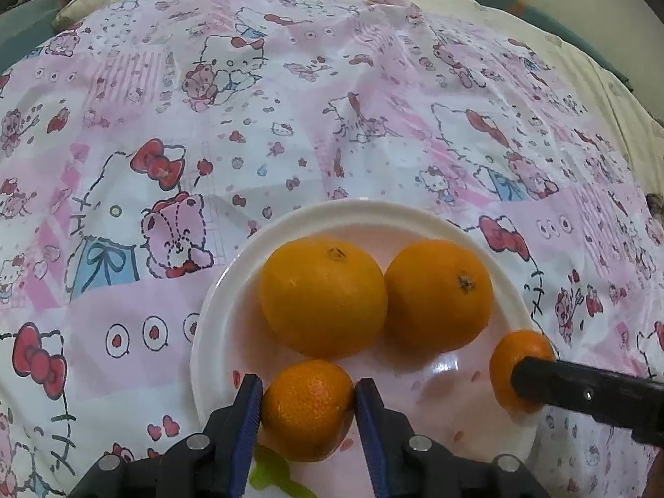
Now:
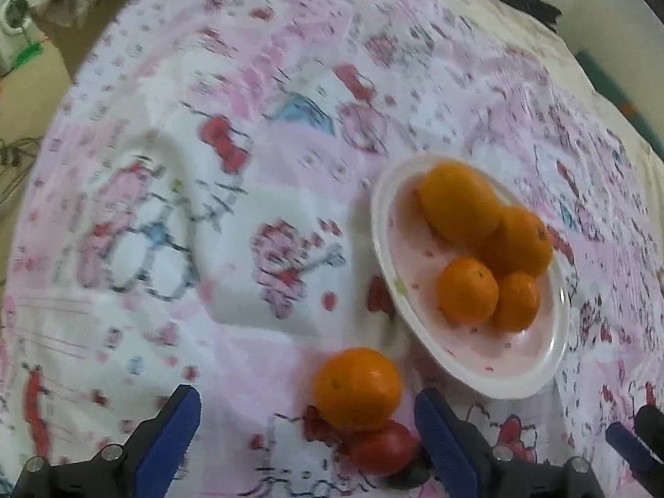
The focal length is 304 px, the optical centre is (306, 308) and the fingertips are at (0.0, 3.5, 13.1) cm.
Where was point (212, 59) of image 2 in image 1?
[11, 232]
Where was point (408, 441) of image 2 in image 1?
out of view
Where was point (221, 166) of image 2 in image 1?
[45, 395]
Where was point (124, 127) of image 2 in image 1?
out of view
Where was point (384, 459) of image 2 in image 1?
out of view
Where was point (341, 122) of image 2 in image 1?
[146, 247]
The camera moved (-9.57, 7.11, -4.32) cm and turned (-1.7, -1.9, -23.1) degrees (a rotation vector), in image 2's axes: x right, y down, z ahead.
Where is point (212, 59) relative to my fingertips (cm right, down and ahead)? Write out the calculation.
Same point in image 1: (11, 232)
Lens distortion: too large to triangulate
Depth ≈ 18.7 cm
Right of the camera ≈ -8.1 cm
Down from the camera ≈ -21.4 cm
From the fingertips = (right, down, depth) − fingertips = (-8.1, -21.4, 18.7) − (0.0, 3.5, 13.1) = (-8.1, -24.9, 5.6) cm
Between the fingers? no
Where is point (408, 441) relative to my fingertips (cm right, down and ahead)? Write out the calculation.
Same point in image 1: out of view, so can't triangulate
Depth ≈ 14.8 cm
Right of the camera ≈ 5.6 cm
Down from the camera ≈ 7.2 cm
From the fingertips = (right, down, depth) − fingertips = (5.6, 7.2, 14.8) − (0.0, 3.5, 13.1) = (5.6, 3.7, 1.7) cm
Between the fingers? no
